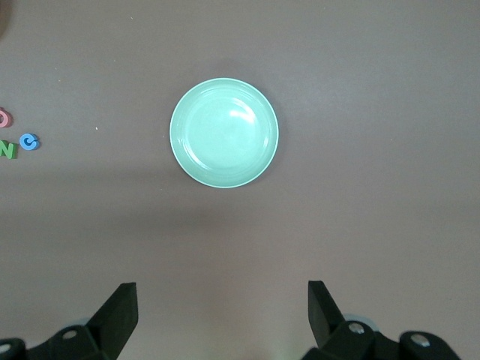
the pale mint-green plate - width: 19.6 cm
